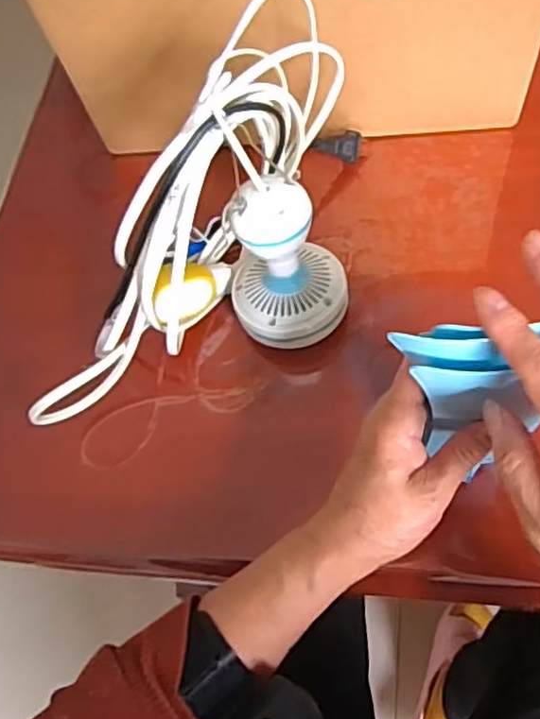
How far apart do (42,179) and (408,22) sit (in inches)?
13.36

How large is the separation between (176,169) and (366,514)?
22.4 centimetres

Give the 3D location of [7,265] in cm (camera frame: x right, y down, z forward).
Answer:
(-21.7, -7.9, 57.1)

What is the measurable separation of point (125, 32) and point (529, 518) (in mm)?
422

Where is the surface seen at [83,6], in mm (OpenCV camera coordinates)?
(-123, -239, 450)

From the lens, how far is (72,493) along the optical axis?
0.503m

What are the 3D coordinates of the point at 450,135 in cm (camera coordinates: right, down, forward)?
(16.4, -20.1, 56.6)

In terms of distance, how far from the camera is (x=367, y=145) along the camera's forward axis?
22.49 inches

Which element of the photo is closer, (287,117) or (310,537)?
(310,537)

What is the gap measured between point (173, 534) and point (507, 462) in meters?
0.330

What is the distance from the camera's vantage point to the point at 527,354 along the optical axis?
24.8 cm

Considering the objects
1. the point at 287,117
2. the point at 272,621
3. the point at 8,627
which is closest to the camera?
the point at 272,621

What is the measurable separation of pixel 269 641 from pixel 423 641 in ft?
2.704

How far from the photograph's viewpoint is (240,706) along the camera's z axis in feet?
1.068

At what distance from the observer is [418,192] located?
54.1 cm

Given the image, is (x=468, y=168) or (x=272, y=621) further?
(x=468, y=168)

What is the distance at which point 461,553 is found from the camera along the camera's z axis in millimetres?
586

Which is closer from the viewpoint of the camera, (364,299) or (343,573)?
(343,573)

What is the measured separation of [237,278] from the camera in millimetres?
487

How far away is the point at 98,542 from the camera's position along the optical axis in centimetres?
51.1

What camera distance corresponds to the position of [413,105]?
54.1 cm

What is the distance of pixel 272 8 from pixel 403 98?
0.466 ft

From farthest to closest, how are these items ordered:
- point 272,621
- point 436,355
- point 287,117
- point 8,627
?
point 8,627, point 287,117, point 272,621, point 436,355
